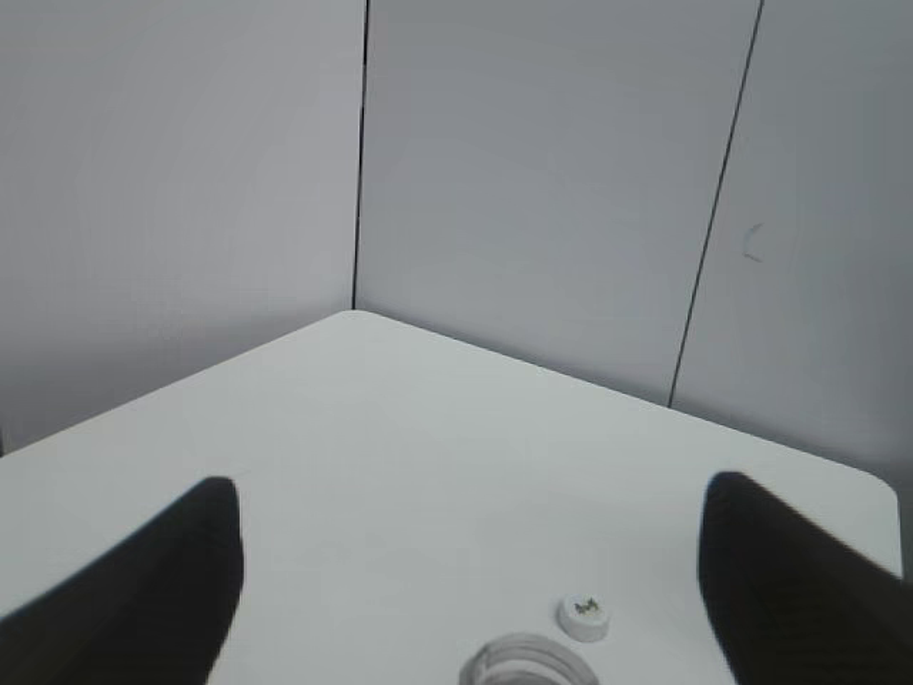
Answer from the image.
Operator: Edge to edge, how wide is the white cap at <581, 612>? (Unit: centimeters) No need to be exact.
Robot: 3 centimeters.
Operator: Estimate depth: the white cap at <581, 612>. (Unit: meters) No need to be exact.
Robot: 0.40 meters.
